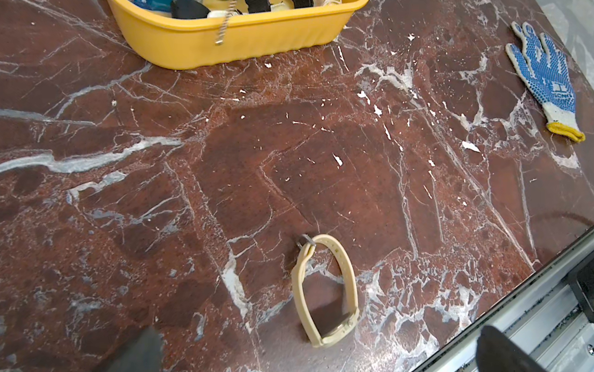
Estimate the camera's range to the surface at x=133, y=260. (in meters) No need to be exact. Approximately 0.22 m.
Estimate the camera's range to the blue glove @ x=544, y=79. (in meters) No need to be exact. Approximately 0.48 m.
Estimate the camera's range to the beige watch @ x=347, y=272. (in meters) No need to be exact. Approximately 0.26 m.
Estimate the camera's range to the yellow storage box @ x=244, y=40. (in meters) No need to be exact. Approximately 0.26 m.
